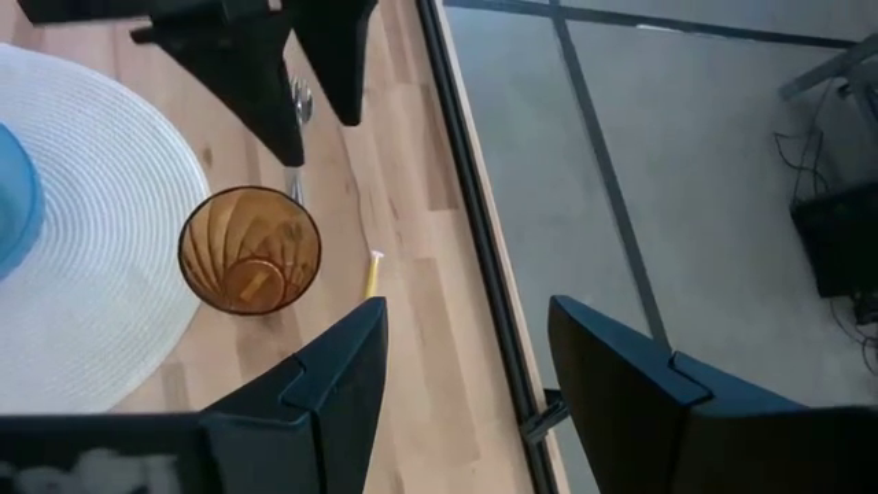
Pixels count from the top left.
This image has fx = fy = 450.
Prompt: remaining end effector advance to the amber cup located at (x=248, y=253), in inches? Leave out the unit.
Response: 11.7

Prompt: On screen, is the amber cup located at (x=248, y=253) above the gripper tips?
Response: yes

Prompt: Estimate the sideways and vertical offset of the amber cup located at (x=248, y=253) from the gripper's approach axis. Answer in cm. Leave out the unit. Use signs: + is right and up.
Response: [-18.8, -10.0]

